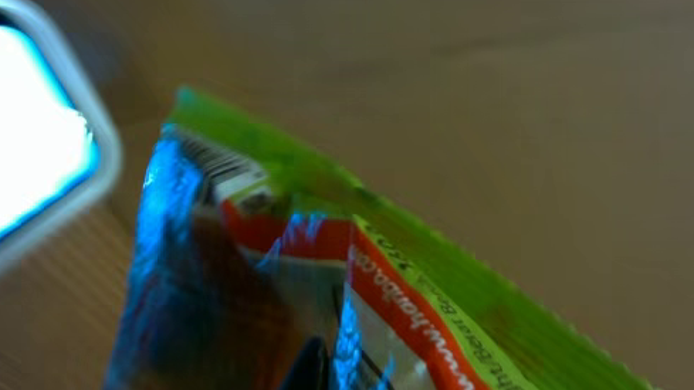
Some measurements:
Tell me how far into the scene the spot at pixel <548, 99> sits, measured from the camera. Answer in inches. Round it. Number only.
9
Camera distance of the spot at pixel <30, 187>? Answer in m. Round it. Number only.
0.17
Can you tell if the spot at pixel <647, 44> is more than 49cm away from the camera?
no
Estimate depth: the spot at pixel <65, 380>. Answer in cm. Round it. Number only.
25
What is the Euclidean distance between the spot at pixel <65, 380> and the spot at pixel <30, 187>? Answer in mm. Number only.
143
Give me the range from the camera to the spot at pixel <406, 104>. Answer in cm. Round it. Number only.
24
